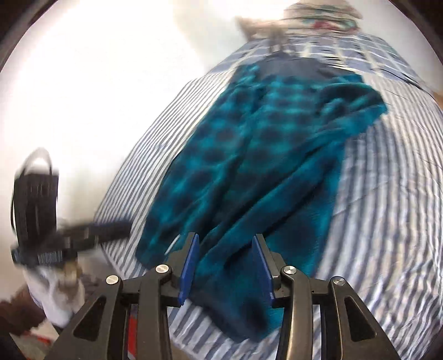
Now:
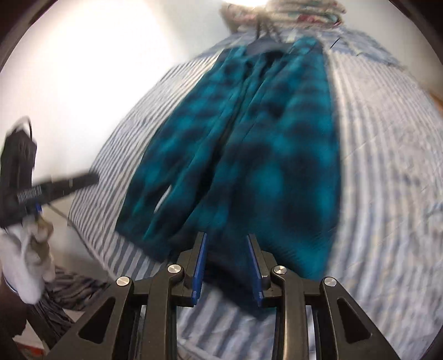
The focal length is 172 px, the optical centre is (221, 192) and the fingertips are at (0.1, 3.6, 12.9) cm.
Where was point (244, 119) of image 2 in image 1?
[250, 160]
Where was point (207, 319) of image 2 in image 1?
[202, 334]
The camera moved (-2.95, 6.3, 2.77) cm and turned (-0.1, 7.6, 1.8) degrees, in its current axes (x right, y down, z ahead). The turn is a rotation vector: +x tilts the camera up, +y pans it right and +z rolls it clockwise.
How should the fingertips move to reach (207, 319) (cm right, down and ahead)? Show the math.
In image 1: (202, 334)
Lens distortion: too large to triangulate
Depth by eye ~ 14.7 cm
Right of the camera ~ -1.5 cm
Down from the camera ~ 13.7 cm
Offset = (right, down, depth) - fingertips = (-1.5, 13.7, 14.7) - (0.1, 3.6, 12.9) = (-1.6, 10.1, 1.8) cm
Would the fingertips close on that exact spot? no
